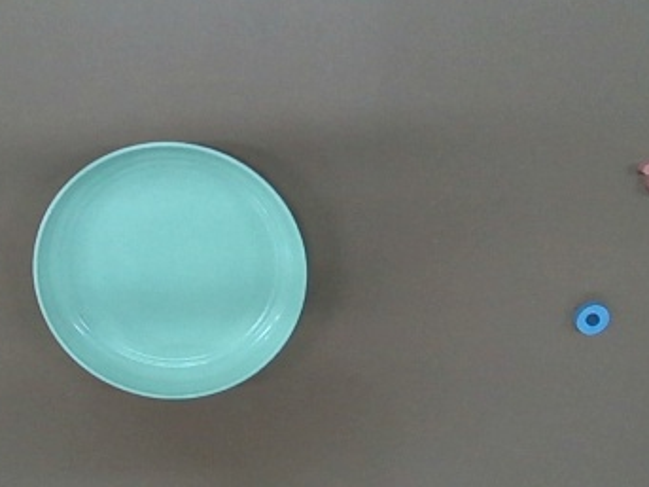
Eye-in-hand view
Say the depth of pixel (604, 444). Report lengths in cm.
64.0
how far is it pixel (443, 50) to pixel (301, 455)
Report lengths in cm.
33.6
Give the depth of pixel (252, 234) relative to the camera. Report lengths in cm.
53.9
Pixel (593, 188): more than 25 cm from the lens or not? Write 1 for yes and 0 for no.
1
